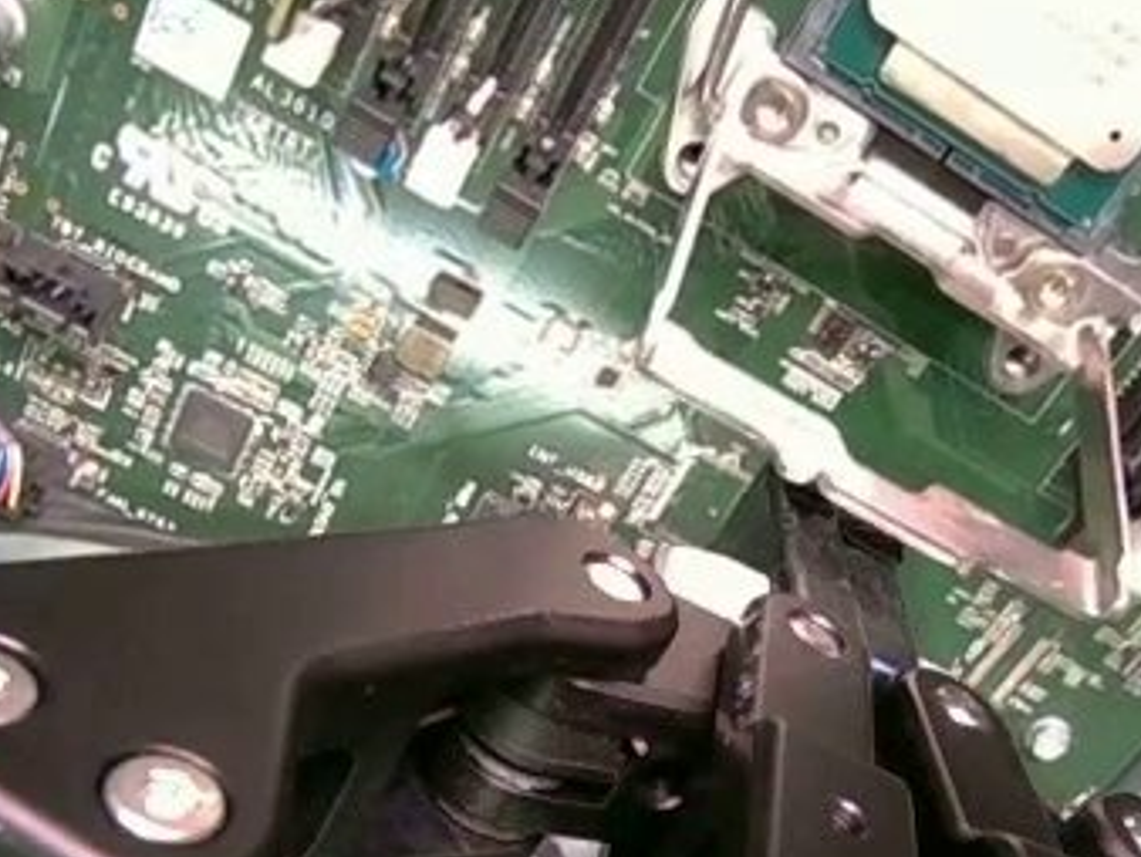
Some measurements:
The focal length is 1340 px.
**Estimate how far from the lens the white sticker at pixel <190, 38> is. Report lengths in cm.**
17.8cm

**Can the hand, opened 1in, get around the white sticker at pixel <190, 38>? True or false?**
True

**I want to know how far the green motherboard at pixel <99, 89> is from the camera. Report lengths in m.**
0.182m

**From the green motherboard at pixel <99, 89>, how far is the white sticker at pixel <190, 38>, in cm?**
1.5cm

